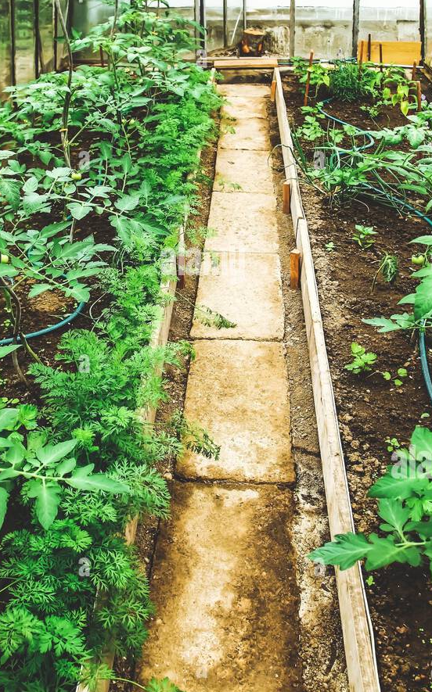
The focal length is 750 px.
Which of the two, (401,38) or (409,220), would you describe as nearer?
(409,220)

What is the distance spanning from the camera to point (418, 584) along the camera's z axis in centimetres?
222

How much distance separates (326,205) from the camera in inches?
181

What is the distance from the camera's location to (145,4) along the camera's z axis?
19.5ft

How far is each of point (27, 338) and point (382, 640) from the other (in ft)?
6.04

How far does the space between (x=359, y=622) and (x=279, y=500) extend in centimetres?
71

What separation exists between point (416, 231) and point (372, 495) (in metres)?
2.62

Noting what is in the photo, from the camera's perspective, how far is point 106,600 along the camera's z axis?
204cm

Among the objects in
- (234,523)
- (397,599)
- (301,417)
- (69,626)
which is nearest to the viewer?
(69,626)

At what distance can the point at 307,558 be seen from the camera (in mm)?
2515

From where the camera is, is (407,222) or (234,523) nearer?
(234,523)

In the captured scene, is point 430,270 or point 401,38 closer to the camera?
point 430,270

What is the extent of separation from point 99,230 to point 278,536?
7.16 ft

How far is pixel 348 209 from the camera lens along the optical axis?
451cm

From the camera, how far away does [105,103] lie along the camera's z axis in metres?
4.71

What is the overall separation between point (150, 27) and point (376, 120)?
200 centimetres

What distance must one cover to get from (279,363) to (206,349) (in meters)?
0.37

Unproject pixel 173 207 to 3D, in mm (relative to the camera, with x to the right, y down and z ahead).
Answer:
(-223, -726, 3879)

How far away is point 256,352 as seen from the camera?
3.57 m

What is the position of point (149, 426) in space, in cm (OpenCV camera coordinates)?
(-22, 27, 251)

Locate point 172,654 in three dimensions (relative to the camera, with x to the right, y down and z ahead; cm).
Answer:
(-13, 89, 221)

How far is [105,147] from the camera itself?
3.82m

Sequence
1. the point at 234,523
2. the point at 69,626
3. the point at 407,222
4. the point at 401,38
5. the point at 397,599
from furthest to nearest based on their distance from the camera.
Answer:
the point at 401,38 > the point at 407,222 > the point at 234,523 > the point at 397,599 > the point at 69,626
